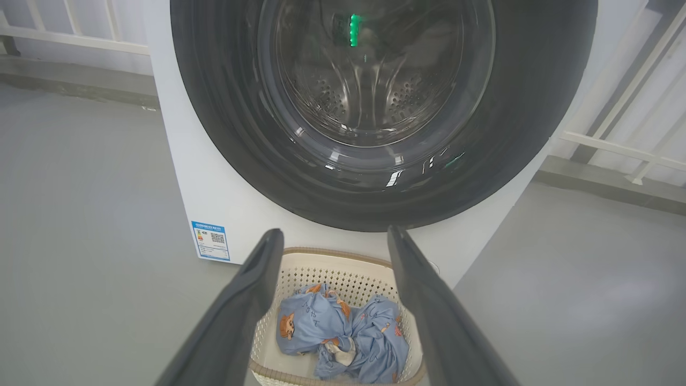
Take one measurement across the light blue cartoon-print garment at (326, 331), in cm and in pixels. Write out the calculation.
Actual size ≈ 21.5 cm
Opposite edges: (279, 325), (406, 343)
Size in the image = sqrt((406 - 279)^2 + (343 - 325)^2) = 128 px
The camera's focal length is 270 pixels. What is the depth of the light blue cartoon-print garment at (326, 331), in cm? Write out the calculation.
Distance from the camera = focal length * actual size / size in the image = 270 * 21.5 / 128 = 45.4 cm
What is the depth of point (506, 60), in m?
0.308
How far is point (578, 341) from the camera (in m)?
0.580
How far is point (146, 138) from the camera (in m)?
0.961
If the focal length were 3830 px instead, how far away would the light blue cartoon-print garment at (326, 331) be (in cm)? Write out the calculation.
Distance from the camera = focal length * actual size / size in the image = 3830 * 21.5 / 128 = 643.3 cm
